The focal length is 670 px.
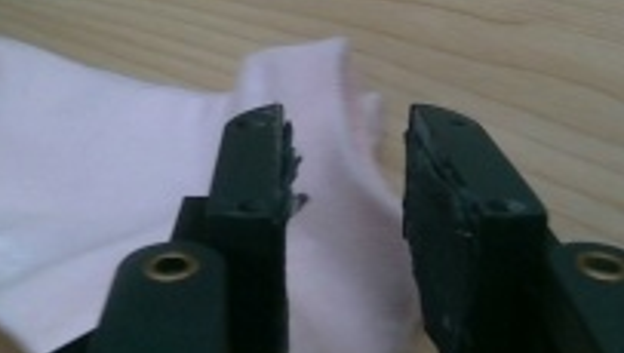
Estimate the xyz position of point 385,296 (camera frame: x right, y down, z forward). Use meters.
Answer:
(0.014, 0.023, 0.131)

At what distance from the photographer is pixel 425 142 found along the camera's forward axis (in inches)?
3.82

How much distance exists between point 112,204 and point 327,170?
5.8 cm

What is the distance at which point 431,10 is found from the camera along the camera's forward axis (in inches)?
7.49

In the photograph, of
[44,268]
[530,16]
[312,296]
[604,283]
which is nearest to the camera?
[604,283]

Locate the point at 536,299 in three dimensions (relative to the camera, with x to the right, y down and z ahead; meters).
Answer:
(0.026, 0.014, 0.078)

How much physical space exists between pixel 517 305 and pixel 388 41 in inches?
4.73

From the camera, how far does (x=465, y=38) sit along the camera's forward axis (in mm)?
182

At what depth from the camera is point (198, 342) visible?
0.06m

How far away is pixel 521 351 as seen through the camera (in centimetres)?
8.1

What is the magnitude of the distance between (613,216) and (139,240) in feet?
0.34

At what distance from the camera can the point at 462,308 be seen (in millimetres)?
80

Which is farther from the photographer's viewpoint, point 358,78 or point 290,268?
point 358,78

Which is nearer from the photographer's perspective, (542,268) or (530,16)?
(542,268)

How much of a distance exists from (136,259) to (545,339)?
46 mm

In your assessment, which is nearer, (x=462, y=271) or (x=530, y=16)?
(x=462, y=271)

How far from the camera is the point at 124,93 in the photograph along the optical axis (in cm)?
19.0

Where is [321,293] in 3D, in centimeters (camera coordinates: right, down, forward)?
(0.2, 2.3, 13.5)

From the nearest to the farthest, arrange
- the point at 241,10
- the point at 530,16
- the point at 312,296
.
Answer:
the point at 312,296
the point at 530,16
the point at 241,10

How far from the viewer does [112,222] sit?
6.65 inches

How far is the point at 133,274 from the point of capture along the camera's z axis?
0.232 feet

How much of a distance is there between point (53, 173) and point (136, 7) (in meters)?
0.07
